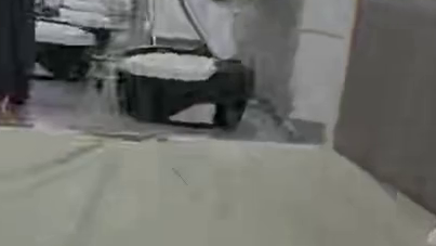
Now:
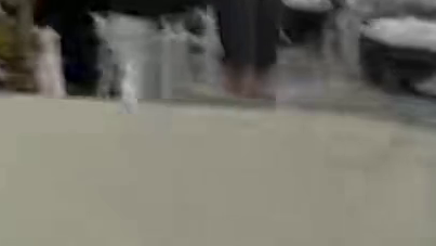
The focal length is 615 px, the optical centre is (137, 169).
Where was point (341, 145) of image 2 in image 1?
[29, 153]
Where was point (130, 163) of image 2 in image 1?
out of view
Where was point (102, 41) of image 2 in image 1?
out of view
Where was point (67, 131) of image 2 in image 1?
out of view
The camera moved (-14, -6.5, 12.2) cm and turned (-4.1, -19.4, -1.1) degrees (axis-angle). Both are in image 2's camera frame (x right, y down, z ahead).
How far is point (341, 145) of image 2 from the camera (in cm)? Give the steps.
Match in image 1: (29, 153)
Lens distortion: too large to triangulate
Estimated depth ≈ 89.8 cm
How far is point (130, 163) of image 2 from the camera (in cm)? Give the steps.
Match in image 1: out of view, so can't triangulate
Estimated depth ≈ 81.5 cm
